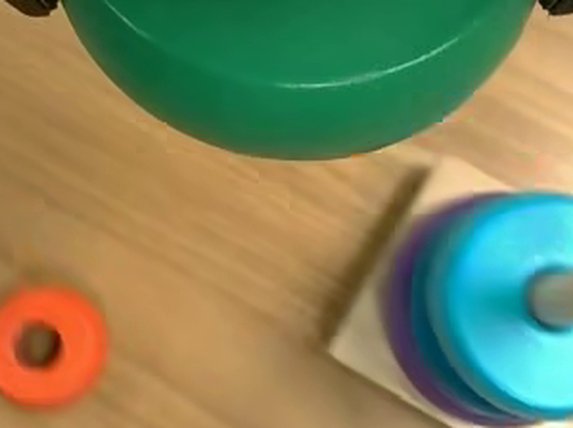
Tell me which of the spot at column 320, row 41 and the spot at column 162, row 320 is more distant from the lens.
It would be the spot at column 162, row 320.
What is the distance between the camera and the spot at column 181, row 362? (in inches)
Looks like 11 inches.
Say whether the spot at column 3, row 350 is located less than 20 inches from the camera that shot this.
yes
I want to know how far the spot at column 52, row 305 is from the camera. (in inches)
10 inches, roughly.
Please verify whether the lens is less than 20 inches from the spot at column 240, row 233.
yes
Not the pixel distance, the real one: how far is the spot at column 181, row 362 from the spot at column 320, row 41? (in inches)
Looks like 8 inches.
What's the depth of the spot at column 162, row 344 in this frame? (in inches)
I'd say 11 inches.
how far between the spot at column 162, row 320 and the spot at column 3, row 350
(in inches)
Somewhere around 2 inches.
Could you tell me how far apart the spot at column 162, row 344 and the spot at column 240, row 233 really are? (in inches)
My estimate is 2 inches.
